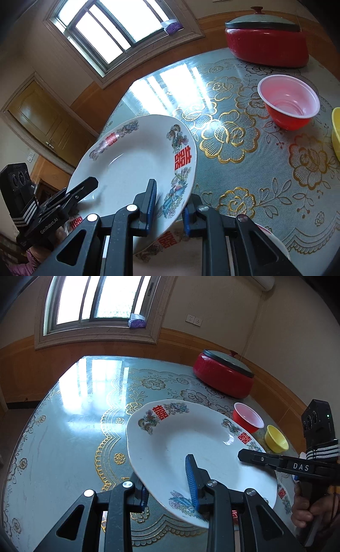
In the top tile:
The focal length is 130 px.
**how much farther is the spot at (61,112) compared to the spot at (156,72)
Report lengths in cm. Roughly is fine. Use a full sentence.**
The depth offset of the spot at (61,112) relative to the spot at (156,72) is 122 cm.

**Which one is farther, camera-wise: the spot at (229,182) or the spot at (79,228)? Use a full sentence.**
Between the spot at (229,182) and the spot at (79,228), the greater distance from the camera belongs to the spot at (229,182).

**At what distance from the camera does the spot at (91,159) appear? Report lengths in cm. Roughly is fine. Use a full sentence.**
Measured from the camera, the spot at (91,159) is 19 cm away.

